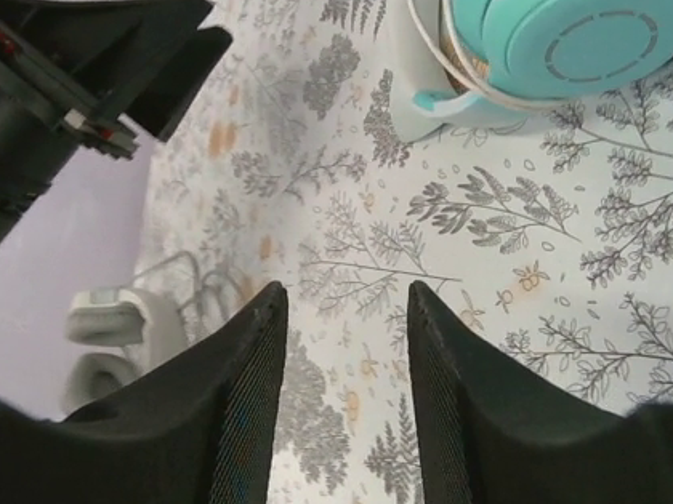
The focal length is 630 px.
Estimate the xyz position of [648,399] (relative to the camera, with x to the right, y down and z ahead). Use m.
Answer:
(0.107, 0.050, 0.215)

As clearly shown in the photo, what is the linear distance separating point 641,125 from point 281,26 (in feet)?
1.16

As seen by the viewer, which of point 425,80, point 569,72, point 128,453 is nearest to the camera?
point 128,453

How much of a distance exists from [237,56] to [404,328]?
1.183 feet

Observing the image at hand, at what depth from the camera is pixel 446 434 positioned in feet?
0.29

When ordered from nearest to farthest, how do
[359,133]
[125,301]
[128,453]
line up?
[128,453]
[359,133]
[125,301]

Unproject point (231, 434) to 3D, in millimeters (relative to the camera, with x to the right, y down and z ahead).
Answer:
(-14, 24, 86)

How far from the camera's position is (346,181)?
39.7 cm

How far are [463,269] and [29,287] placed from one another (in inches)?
28.09

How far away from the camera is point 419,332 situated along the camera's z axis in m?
0.13

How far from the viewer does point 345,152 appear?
1.318ft

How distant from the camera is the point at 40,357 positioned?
866 millimetres

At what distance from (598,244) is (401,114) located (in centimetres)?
12.8

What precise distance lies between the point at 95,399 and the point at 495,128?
1.897 ft

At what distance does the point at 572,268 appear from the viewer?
0.24m

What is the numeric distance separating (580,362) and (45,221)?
0.76 meters

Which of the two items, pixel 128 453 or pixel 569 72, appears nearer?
pixel 128 453

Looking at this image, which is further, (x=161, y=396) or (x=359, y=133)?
(x=359, y=133)

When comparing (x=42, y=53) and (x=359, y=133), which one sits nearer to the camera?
(x=42, y=53)

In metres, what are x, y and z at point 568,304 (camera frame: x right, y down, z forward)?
(0.091, 0.021, 0.246)

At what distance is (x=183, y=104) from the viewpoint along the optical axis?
1.254ft

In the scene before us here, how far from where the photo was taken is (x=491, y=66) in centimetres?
20.8

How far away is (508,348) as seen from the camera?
0.27 m
